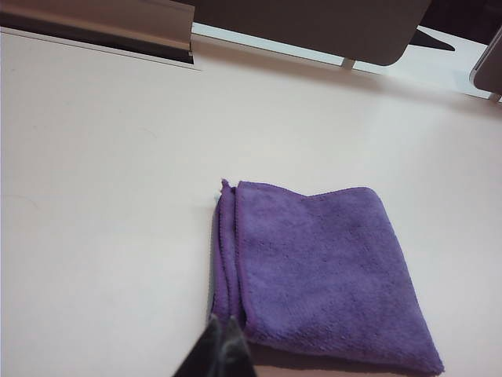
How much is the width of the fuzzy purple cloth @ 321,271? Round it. 14 centimeters
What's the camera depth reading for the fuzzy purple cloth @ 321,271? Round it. 25 centimeters
